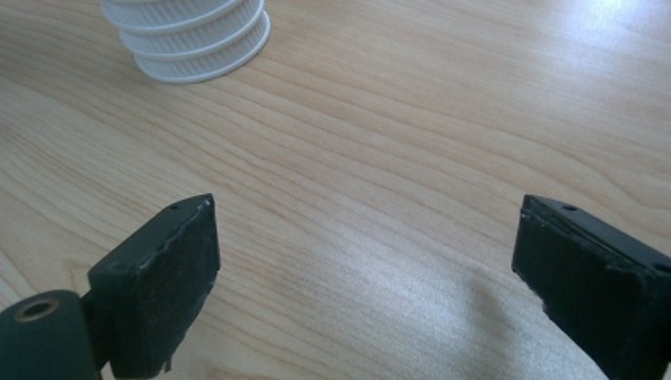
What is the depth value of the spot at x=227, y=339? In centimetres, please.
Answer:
The spot at x=227, y=339 sits about 11.1 cm away.
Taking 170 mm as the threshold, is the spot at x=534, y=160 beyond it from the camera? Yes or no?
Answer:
No
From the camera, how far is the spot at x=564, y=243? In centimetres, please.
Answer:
The depth is 7.4 cm.
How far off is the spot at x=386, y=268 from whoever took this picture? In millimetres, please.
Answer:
119 mm.
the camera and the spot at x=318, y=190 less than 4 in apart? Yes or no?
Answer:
No
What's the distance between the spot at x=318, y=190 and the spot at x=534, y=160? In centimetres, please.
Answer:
That's roughly 8.7 cm.
